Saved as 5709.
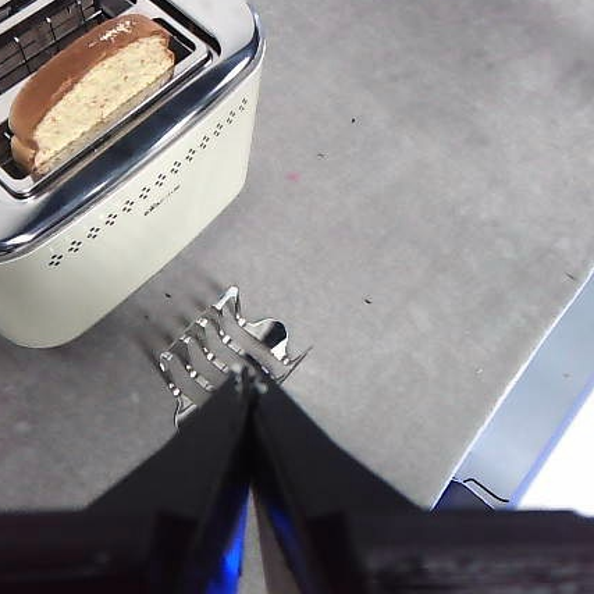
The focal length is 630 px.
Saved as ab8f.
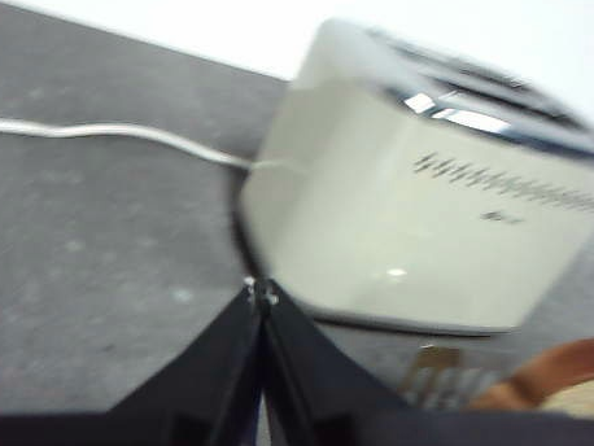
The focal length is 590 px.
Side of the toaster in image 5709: left.
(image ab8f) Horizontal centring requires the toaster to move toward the left.
